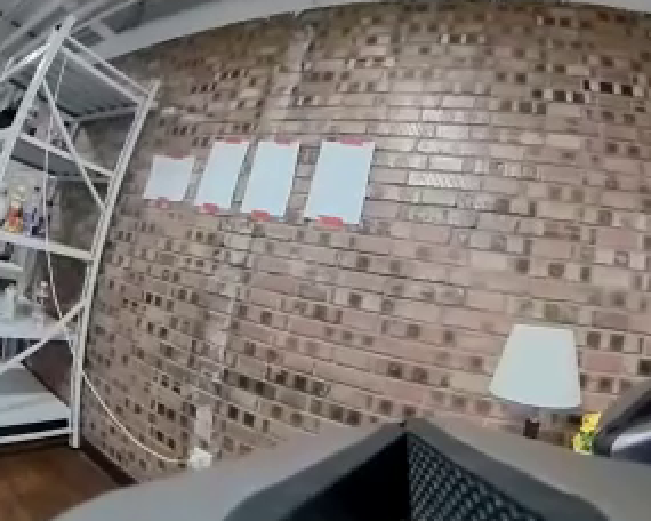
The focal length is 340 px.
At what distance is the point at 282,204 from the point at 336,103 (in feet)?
1.432

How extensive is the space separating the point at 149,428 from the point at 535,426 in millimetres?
1450

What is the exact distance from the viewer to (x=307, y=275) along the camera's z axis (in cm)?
116.5

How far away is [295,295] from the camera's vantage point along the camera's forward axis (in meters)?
1.171

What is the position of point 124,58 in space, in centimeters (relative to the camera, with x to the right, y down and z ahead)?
(-144.9, -136.9, 211.4)

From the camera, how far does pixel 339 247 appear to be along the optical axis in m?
1.134

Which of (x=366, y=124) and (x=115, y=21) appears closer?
(x=366, y=124)

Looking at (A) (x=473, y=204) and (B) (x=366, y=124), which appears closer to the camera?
(A) (x=473, y=204)

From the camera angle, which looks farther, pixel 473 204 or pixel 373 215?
pixel 373 215

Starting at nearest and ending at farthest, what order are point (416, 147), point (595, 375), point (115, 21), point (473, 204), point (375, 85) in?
point (595, 375) < point (473, 204) < point (416, 147) < point (375, 85) < point (115, 21)

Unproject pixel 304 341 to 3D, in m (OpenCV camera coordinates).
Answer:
(-0.070, 0.264, 1.126)

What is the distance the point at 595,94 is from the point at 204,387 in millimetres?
1730

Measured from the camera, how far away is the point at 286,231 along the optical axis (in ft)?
4.042

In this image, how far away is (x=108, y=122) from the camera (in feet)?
6.496

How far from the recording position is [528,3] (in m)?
0.994

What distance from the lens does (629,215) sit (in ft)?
2.484

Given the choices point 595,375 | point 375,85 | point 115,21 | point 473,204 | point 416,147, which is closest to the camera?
point 595,375

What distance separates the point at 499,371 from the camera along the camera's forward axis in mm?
704

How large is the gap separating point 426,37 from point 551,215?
2.766ft

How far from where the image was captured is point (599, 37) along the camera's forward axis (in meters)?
0.858

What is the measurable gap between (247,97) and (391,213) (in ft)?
2.935

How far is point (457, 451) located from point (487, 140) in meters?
1.107

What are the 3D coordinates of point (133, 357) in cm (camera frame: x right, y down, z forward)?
(-85.5, 42.3, 146.3)
